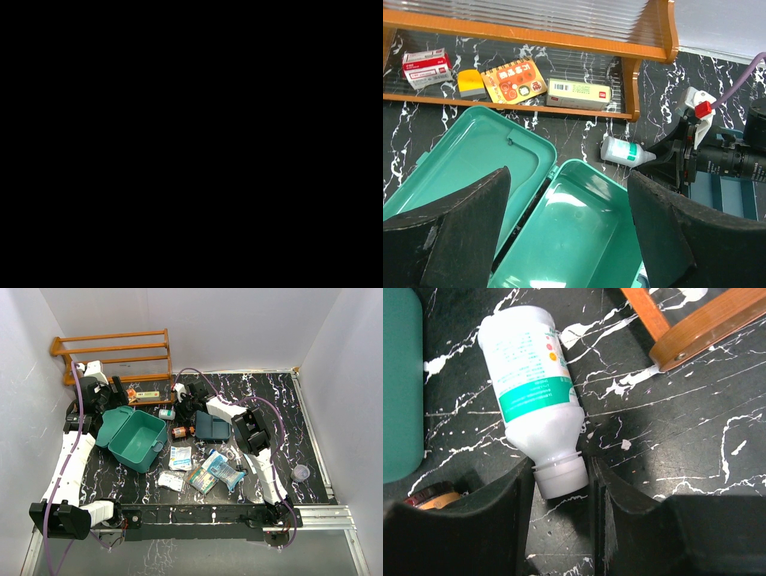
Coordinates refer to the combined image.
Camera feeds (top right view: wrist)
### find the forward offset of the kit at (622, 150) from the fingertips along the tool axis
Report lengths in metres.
0.186

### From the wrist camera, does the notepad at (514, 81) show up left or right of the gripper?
left

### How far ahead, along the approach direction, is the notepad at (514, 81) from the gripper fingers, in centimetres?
30.0

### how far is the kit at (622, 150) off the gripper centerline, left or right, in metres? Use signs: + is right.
+0.095

